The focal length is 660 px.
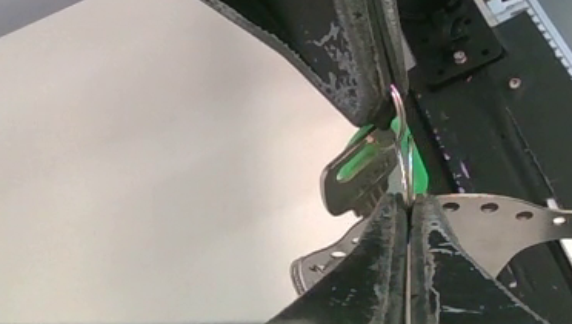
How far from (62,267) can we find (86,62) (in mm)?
246

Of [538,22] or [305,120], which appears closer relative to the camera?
[538,22]

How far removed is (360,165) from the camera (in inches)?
6.08

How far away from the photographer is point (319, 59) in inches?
6.22

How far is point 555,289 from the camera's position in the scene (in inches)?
16.25

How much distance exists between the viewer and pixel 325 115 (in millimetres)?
580

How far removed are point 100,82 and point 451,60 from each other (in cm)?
37.6

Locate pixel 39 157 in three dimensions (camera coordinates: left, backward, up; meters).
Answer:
(0.234, -0.702, 0.006)

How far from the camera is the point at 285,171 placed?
565 mm

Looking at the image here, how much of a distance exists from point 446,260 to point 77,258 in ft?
1.803

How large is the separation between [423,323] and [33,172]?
66.6 cm

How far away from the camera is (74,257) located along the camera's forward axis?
61.3 cm

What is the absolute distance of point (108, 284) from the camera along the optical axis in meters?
0.580

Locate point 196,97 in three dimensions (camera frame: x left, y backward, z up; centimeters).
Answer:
(8.2, -65.9, 6.2)

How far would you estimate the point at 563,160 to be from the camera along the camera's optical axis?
0.453 metres

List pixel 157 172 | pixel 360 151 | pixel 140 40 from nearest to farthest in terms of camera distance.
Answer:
pixel 360 151
pixel 157 172
pixel 140 40

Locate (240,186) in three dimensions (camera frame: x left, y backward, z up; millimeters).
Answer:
(35, -577, -20)

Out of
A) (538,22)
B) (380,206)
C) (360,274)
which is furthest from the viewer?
(538,22)

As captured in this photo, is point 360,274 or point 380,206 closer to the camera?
point 360,274

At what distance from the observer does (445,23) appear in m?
0.559

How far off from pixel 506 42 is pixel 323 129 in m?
0.173

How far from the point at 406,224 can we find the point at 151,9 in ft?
2.249

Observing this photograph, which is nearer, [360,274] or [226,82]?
[360,274]
